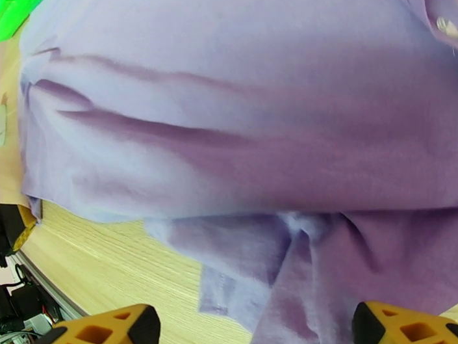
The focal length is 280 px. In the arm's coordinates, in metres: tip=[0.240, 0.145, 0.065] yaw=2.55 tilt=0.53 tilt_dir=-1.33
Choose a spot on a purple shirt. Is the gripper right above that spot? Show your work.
Purple shirt: pixel (300, 133)
Where the gripper would land: (288, 280)
Error right in the picture ≈ -0.001 m
Error up in the picture ≈ 0.068 m
Picture right, in the arm's axes = (cos(yaw), sin(yaw)) = (cos(2.55), sin(2.55)) = (-0.830, 0.558)
Picture up, in the arm's axes = (-sin(yaw), cos(yaw)) = (-0.558, -0.830)
Move = error right * picture right + error up * picture up = -0.001 * (-0.830, 0.558) + 0.068 * (-0.558, -0.830) = (-0.037, -0.057) m
Goal = tip + move = (0.240, 0.145) + (-0.037, -0.057) = (0.203, 0.088) m
Length of the move = sqrt((-0.037)^2 + (-0.057)^2) = 0.068 m
Lined up (within 0.02 m)? 0.068 >= 0.02, so no
